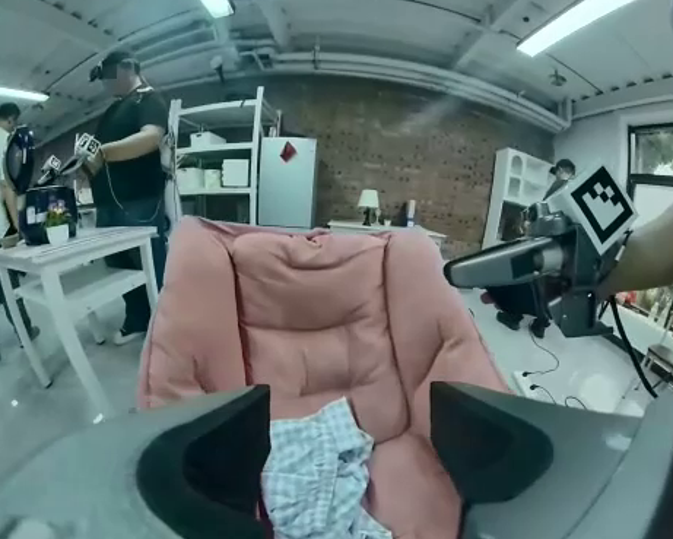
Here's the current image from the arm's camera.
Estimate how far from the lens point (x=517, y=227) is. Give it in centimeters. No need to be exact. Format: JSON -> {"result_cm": 236}
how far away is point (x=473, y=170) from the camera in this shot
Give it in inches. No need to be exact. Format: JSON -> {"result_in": 97}
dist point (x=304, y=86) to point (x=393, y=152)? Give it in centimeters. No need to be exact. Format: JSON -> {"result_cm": 138}
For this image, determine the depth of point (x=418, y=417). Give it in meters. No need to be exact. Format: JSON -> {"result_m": 0.42}
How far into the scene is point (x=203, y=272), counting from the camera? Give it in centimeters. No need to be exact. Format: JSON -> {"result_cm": 38}
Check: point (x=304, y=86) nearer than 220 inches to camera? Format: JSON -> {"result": true}
